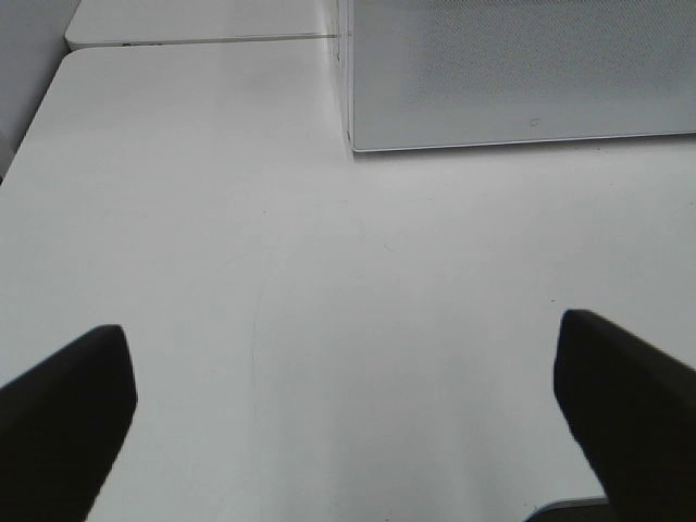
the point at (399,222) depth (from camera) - 481 mm
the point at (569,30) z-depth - 449 mm
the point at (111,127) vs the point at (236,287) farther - the point at (111,127)
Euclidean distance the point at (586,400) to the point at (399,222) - 374 mm
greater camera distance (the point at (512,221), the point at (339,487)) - the point at (512,221)
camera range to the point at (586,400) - 110 mm
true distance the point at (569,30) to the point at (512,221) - 164 mm
